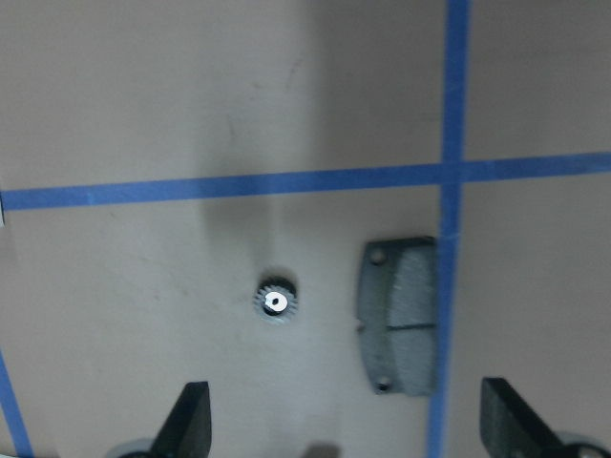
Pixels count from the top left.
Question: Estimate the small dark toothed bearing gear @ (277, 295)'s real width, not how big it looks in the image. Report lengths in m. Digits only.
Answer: 0.023

